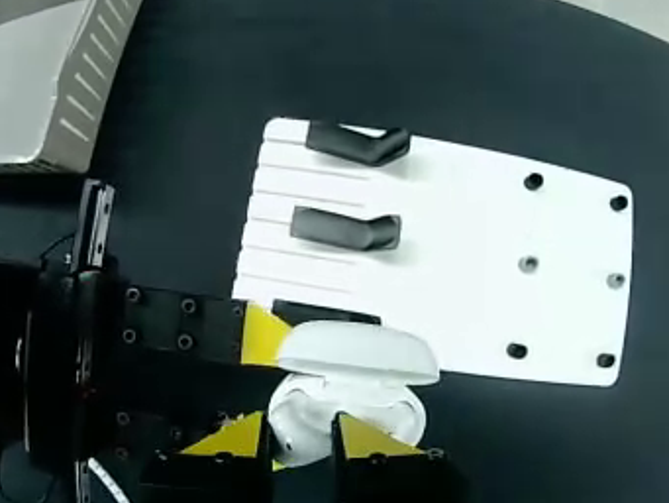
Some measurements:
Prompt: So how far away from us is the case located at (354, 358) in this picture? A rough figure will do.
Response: ~0.11m

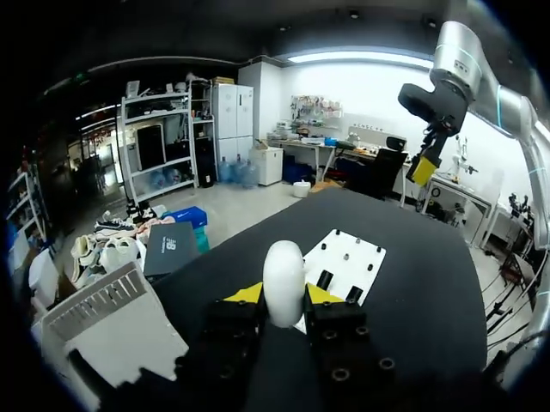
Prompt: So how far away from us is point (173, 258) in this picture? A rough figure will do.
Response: ~0.53m

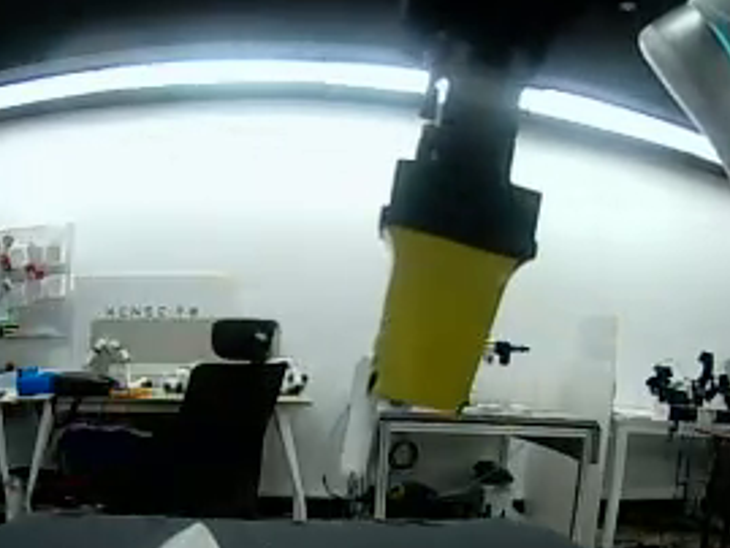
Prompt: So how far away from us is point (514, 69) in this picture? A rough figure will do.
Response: ~0.10m

